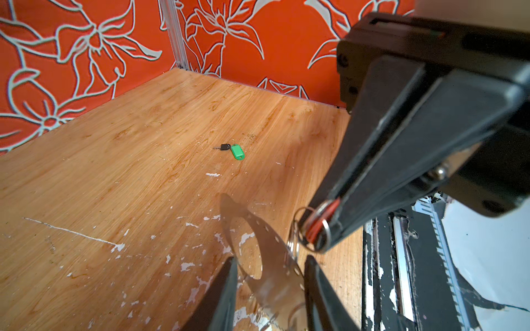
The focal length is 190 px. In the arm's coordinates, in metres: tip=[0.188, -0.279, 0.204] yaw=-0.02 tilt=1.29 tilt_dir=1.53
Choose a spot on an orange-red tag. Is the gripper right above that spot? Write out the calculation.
Orange-red tag: pixel (315, 226)
Going straight down, the gripper lands at: (261, 327)
Offset right in the picture: about 0.017 m
Offset up in the picture: about 0.002 m
Picture right, in the arm's axes = (cos(yaw), sin(yaw)) = (cos(-0.02), sin(-0.02)) = (1.000, -0.020)
Picture up, in the arm's axes = (-sin(yaw), cos(yaw)) = (0.020, 1.000)
Move = offset right * picture right + offset up * picture up = 0.017 * (1.000, -0.020) + 0.002 * (0.020, 1.000) = (0.017, 0.002) m
Target = tip + move = (0.188, -0.279) + (0.017, 0.002) = (0.205, -0.277) m
Length of the move = sqrt(0.017^2 + 0.002^2) = 0.017 m
Lined up (within 0.02 m)? 0.017 < 0.02, so yes
